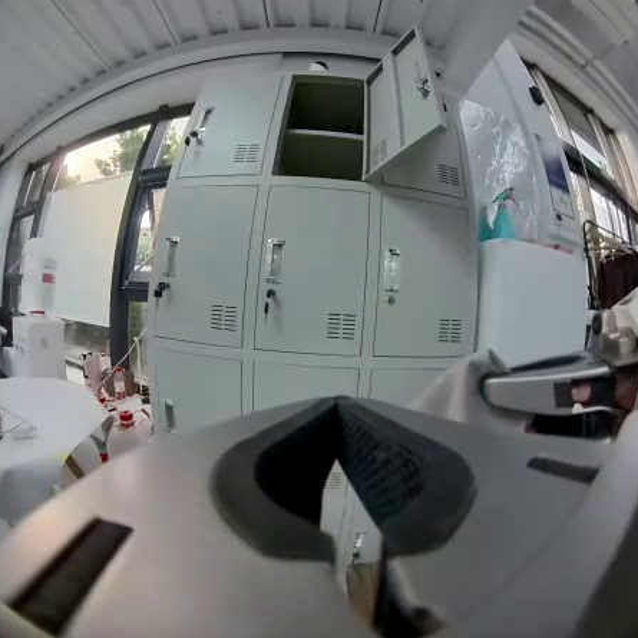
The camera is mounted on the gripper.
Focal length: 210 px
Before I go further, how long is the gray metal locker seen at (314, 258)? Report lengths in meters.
0.418 m
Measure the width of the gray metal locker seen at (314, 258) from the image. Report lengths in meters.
0.255 m
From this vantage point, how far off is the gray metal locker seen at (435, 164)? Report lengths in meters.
0.557 m
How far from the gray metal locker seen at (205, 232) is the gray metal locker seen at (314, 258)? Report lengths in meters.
0.300 m
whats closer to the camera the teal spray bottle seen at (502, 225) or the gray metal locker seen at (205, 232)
the gray metal locker
